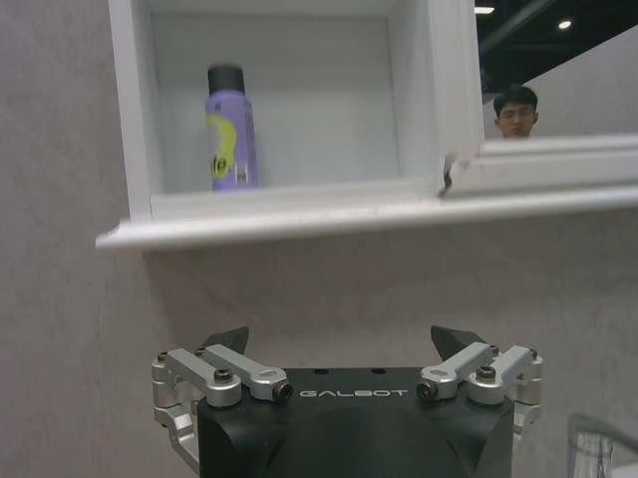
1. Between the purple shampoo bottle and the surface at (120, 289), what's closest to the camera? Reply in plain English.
the purple shampoo bottle
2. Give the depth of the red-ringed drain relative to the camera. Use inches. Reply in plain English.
I can't tell, because I don't see any red-ringed drain.
